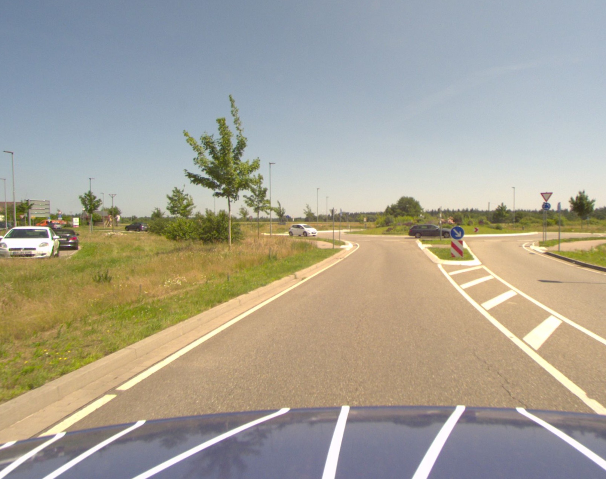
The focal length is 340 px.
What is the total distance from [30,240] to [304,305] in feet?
45.3

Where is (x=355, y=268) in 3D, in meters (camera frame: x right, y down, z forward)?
(2.27, 1.22, 14.01)

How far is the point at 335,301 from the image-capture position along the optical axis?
7.98 metres

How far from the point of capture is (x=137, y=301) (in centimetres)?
735

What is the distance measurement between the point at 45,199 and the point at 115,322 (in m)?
77.8

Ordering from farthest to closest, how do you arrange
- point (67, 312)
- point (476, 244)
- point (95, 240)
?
point (95, 240) > point (476, 244) > point (67, 312)

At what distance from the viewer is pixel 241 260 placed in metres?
13.5

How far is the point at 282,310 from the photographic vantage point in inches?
291

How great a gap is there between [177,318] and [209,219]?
16.6 m

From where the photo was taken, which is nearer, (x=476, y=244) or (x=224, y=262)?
(x=224, y=262)

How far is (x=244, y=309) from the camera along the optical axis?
7560mm

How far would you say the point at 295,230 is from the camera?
44815 mm

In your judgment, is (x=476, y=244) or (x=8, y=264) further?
(x=476, y=244)

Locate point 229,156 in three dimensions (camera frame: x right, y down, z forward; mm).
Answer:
(-3029, -3532, 15028)

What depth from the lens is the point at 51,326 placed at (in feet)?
18.7

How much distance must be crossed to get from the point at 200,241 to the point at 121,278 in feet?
42.2

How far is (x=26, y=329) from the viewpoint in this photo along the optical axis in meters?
5.50

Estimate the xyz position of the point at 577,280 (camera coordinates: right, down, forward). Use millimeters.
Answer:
(9066, 1345, 10155)

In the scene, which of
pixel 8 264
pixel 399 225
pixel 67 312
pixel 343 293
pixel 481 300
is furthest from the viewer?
pixel 399 225

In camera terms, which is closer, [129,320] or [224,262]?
[129,320]

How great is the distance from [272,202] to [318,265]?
18428 millimetres

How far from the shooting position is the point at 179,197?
139ft

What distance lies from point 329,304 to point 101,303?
4.41 m
